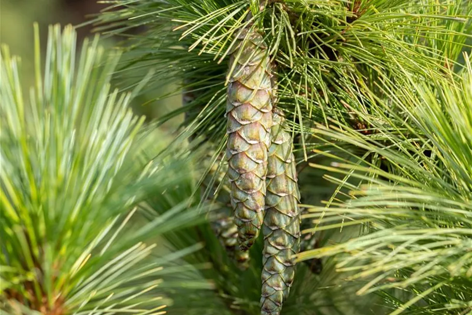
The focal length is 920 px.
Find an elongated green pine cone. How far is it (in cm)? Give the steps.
Pixel: (249, 132)
Edge pixels: (247, 248), (249, 30)
Span in the image = √((249 − 247)² + (248 − 30)²) = 218 px
Actual span ≈ 14.5 cm
Distance = focal length × actual span ÷ span in the image = 920 × 14.5 ÷ 218 = 61.2 cm
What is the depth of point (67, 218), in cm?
55.4
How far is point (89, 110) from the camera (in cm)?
58.0
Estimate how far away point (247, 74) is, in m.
0.613
